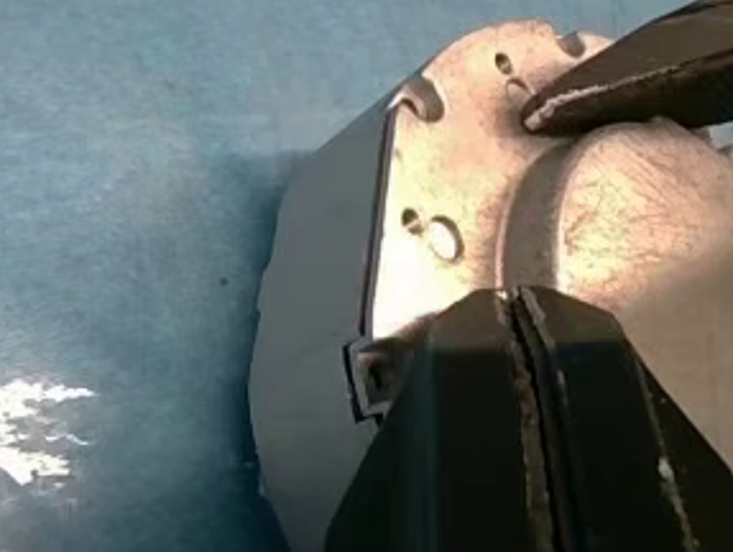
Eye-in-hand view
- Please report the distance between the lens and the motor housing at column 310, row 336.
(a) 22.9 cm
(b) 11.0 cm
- b
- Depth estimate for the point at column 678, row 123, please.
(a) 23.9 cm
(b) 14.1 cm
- b
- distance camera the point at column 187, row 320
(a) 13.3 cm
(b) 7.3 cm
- a
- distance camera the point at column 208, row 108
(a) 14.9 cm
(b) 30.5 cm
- a
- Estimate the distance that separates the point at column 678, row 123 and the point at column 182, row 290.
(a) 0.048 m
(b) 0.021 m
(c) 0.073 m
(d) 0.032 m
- c
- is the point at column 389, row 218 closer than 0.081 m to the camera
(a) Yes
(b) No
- b
